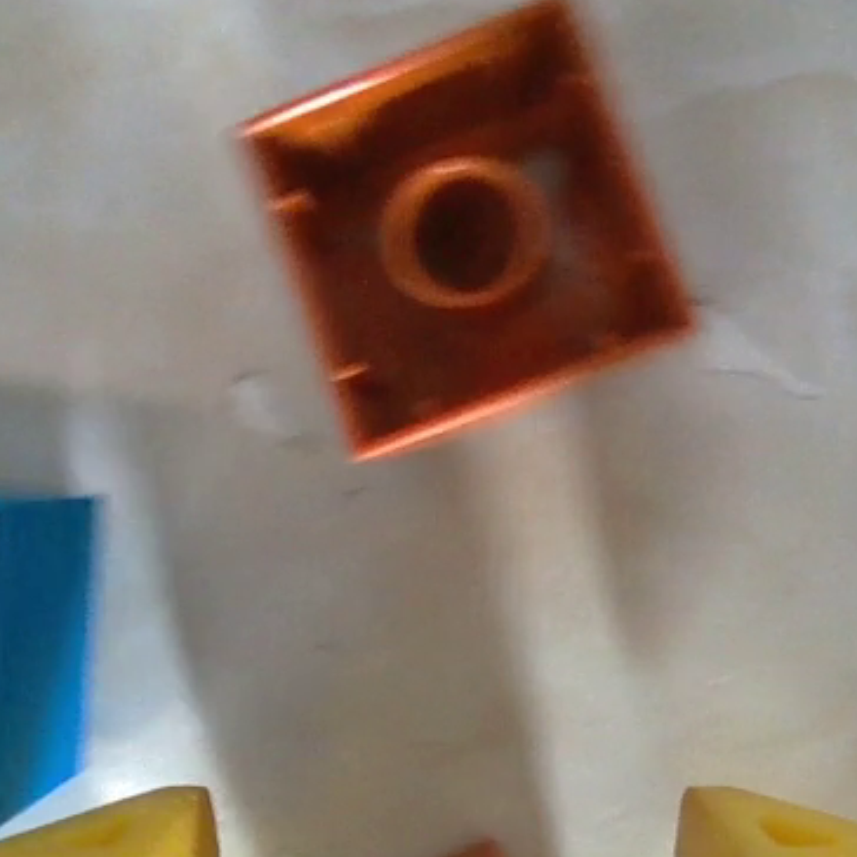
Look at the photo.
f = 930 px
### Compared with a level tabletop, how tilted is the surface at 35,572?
86 degrees

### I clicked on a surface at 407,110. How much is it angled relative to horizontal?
89 degrees

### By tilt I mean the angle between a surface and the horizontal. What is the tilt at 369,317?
1 degree

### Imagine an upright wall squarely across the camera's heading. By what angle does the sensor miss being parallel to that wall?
82 degrees

